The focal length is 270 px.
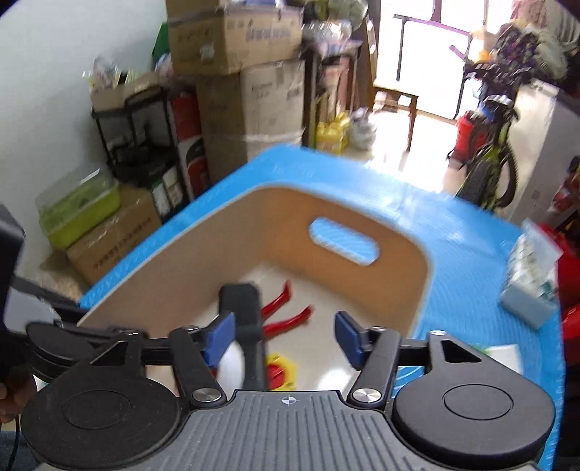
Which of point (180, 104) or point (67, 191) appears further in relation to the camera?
point (180, 104)

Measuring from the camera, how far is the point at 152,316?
234mm

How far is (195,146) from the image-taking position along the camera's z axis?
104.0 cm

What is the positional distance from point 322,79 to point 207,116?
2.150 ft

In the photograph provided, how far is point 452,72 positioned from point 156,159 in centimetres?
285.3

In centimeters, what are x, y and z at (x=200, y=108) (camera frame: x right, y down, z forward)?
(-35.0, -57.8, 91.4)

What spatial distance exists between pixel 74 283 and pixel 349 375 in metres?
0.961

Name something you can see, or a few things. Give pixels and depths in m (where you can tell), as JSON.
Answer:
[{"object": "tissue pack", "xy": [529, 286]}, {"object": "bin", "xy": [232, 224], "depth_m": 0.282}]

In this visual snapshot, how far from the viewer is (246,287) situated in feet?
0.983

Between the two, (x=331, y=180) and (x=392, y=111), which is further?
(x=392, y=111)

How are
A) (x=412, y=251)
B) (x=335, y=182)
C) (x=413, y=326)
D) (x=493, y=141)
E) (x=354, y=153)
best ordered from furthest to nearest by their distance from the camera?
1. (x=354, y=153)
2. (x=493, y=141)
3. (x=335, y=182)
4. (x=412, y=251)
5. (x=413, y=326)

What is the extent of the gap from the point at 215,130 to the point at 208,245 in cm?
86.2

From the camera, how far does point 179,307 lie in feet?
0.870

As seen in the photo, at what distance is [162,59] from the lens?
0.861 m

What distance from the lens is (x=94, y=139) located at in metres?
0.879

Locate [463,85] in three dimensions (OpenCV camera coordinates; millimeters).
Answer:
(1763, -1732, 1921)

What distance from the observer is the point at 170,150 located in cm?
96.4

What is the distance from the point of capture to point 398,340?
0.281 ft
